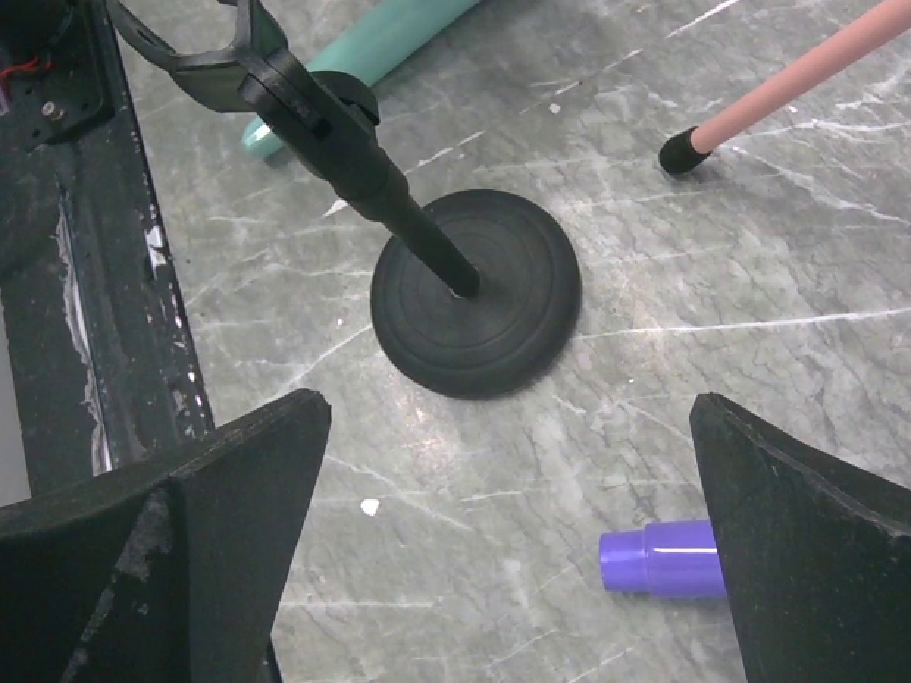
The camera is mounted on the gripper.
<question>how much further forward from the gripper tips to the black tripod stand located at (476,287)
Reply in plain English.</question>
<answer>The approach depth from the fingertips to the black tripod stand located at (476,287) is about 5.8 in.</answer>
<question>Which way should I jog the tool to line it up with the black tripod stand located at (476,287), left or right? Reply in plain English.</question>
<answer>To bring the tool in line with the black tripod stand located at (476,287), nudge it left.</answer>
